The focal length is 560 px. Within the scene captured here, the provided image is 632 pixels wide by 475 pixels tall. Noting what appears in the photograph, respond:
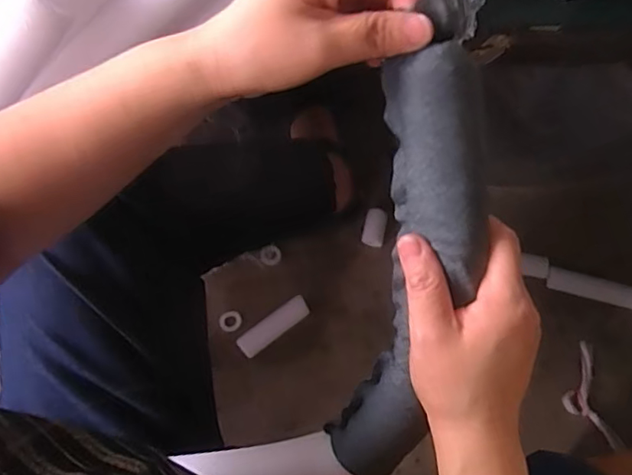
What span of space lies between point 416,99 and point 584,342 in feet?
3.021

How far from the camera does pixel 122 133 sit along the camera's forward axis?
0.311 meters

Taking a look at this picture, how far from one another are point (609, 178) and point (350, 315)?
0.587m

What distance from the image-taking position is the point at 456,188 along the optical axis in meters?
0.289

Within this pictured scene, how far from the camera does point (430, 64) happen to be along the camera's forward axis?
0.899ft

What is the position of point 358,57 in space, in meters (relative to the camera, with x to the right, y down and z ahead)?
(0.022, -0.090, 0.276)

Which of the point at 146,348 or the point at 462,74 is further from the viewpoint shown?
the point at 146,348

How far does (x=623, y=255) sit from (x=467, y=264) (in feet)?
3.207

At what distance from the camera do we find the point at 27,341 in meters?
0.444

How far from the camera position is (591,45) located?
0.517 meters

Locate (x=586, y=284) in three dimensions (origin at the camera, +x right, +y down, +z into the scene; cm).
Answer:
(53.6, 9.3, 107.8)

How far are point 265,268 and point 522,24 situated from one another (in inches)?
30.70

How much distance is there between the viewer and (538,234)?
1096 millimetres

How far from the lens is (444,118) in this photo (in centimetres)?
28.0

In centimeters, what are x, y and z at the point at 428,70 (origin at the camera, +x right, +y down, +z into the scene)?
(5.7, -8.3, 27.5)

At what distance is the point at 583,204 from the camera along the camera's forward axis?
1.105m

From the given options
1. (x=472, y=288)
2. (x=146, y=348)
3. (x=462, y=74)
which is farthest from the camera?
(x=146, y=348)

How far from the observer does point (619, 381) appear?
3.330 feet

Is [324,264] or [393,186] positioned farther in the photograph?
[324,264]

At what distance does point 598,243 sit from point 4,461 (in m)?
1.121

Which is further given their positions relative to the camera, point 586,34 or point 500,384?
point 586,34

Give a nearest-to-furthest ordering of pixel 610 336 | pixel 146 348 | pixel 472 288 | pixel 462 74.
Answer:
pixel 462 74
pixel 472 288
pixel 146 348
pixel 610 336

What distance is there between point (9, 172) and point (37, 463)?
0.162m
